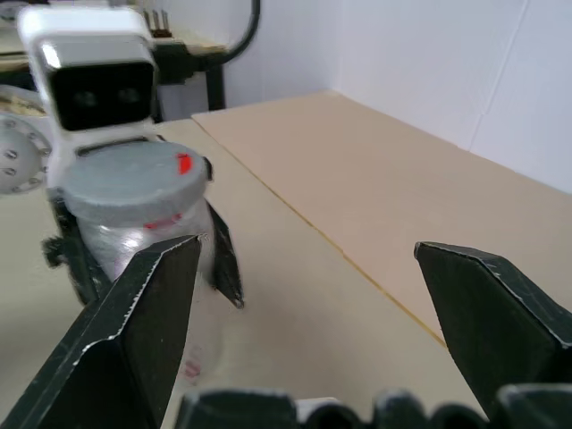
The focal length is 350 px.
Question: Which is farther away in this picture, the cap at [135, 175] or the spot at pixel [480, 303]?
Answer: the cap at [135, 175]

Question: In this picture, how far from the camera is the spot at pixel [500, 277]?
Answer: 6.9 cm

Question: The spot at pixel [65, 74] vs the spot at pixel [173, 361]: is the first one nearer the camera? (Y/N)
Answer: N

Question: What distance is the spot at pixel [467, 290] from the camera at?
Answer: 7.7 cm

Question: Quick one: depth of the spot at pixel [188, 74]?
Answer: 17.3 cm

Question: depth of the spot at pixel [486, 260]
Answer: 7.4 cm

